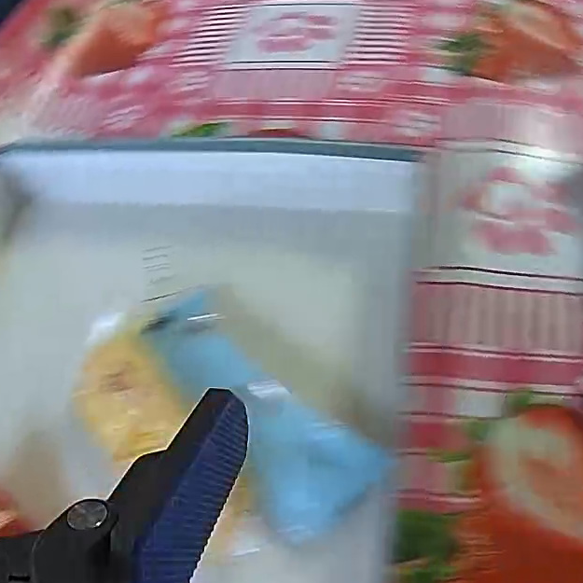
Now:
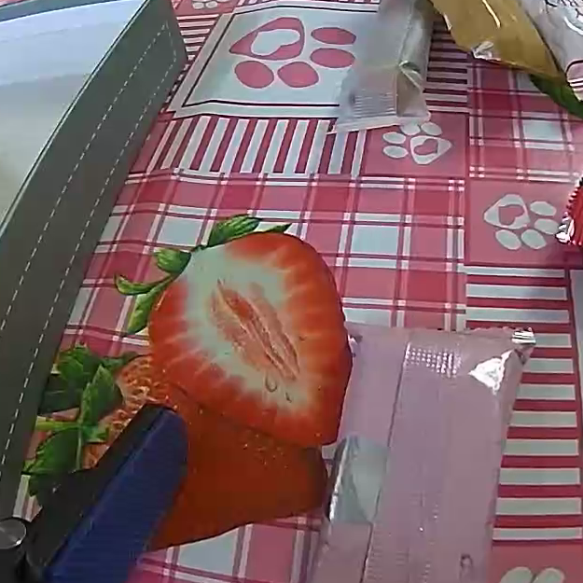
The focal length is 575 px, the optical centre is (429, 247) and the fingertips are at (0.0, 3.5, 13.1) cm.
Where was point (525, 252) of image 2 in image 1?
out of view
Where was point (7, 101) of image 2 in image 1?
[227, 232]
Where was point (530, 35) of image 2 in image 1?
out of view
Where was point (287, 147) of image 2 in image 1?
[545, 322]
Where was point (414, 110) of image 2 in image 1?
out of view
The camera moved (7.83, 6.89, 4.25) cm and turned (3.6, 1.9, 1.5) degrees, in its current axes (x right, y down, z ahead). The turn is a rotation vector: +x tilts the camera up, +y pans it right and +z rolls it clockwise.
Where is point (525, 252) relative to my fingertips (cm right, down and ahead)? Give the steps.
In image 1: out of view, so can't triangulate
Depth by eye ≈ 14.1 cm
Right of the camera = (x - centre x) · depth / focal length = (525 - 429) · 14.1 / 575 = 2.4 cm
Down from the camera = (y - centre y) · depth / focal length = (252 - 247) · 14.1 / 575 = 0.1 cm
Offset = (right, down, depth) - fingertips = (2.4, 0.1, 14.1) - (0.0, 3.5, 13.1) = (2.4, -3.4, 1.0) cm
Would the fingertips close on that exact spot? no
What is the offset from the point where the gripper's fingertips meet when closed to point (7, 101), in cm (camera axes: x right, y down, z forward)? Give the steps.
In image 1: (227, 232)
Lens distortion: too large to triangulate
Depth by eye ≈ 17.9 cm
Right of the camera ≈ -16.9 cm
Down from the camera ≈ -5.9 cm
Offset = (right, down, depth) - fingertips = (-16.9, -5.9, 17.9) - (0.0, 3.5, 13.1) = (-16.9, -9.4, 4.8) cm
Would the fingertips close on that exact spot? no
